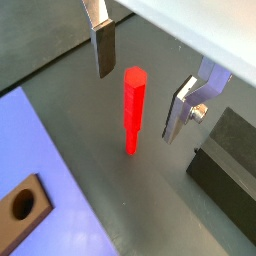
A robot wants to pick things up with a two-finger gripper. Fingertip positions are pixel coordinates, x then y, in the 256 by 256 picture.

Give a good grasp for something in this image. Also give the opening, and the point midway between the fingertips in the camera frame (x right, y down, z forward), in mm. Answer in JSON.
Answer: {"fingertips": [[113, 104], [152, 109]], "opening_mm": 42, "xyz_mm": [9, -18, 167]}

